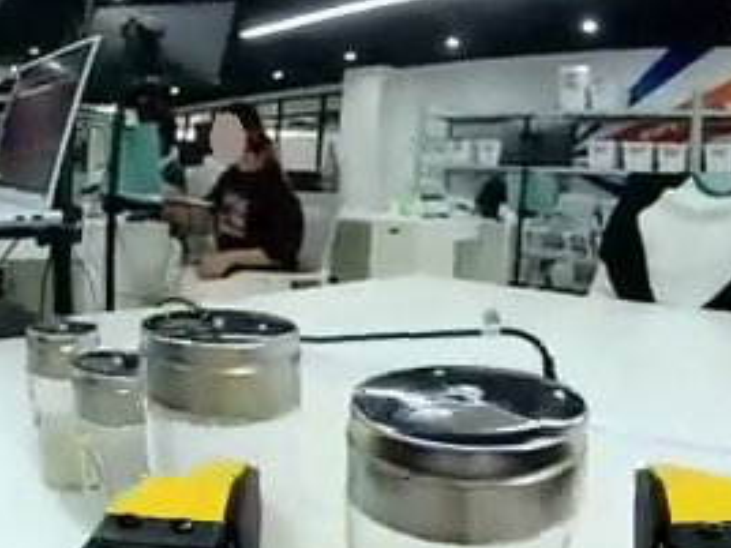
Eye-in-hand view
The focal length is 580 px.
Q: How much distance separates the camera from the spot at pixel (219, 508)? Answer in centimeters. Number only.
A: 9
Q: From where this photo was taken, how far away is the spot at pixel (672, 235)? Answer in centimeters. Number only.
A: 101
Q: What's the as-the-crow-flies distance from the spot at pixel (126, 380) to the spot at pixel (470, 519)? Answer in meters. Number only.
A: 0.17
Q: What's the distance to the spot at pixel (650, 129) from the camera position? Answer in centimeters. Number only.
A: 449
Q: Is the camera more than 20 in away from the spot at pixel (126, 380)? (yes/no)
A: No
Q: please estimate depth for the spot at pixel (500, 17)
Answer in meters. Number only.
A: 4.97
